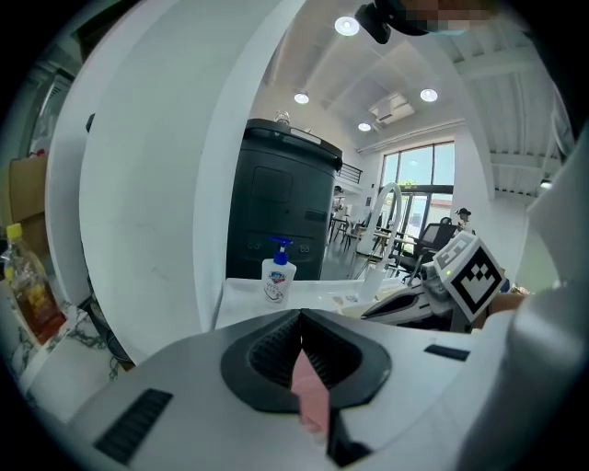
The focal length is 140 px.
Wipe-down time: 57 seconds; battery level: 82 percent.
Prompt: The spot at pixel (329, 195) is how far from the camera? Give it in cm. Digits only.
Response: 63.8

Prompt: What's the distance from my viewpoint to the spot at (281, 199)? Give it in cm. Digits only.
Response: 54.1

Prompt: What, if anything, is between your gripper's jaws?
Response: There is a piece of something pink between the jaws.

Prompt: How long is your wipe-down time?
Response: The wipe-down time is 57 seconds.

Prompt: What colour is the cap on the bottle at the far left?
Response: Yellow

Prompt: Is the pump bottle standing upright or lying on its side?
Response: Standing upright

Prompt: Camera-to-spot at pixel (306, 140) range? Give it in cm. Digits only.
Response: 45.9

